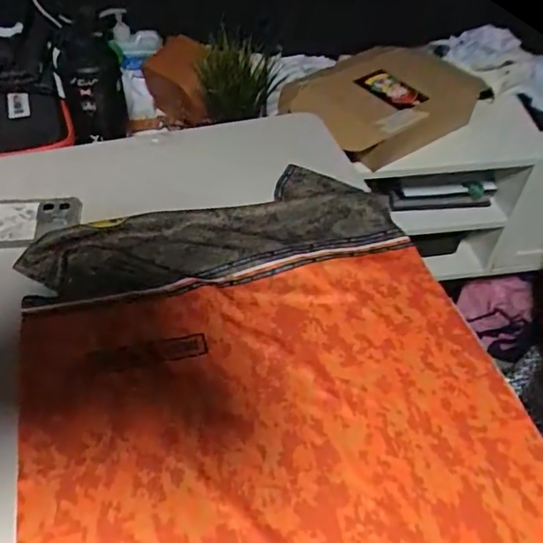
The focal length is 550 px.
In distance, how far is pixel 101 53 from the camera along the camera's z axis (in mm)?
803

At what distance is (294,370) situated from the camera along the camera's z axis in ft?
1.962

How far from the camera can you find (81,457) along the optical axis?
0.523m

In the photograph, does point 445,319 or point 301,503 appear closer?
point 301,503

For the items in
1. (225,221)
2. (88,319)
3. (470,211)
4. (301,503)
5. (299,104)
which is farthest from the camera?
(470,211)

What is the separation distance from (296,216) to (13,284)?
0.361 meters

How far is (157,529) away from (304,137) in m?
0.637

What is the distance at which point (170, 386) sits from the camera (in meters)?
0.588

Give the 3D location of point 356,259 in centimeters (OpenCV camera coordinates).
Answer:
(10.6, -1.5, 69.2)

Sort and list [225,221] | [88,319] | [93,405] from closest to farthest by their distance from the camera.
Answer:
[93,405] → [88,319] → [225,221]

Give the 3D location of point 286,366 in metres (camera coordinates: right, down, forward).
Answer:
(0.017, 0.104, 0.600)

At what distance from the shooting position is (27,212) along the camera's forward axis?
0.715 metres

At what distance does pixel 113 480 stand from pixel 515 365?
4.013 feet

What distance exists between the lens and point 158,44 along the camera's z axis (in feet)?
3.508

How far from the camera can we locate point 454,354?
0.614 metres

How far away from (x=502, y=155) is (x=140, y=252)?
72.9cm

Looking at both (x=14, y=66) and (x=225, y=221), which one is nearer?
(x=225, y=221)

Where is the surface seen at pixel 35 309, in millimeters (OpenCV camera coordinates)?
(-274, 44, 639)

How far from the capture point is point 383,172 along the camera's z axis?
3.282ft

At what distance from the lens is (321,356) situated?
60.9 centimetres

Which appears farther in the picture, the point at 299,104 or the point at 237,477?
the point at 299,104

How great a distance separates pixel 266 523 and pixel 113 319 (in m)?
0.285

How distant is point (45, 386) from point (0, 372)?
0.054 meters
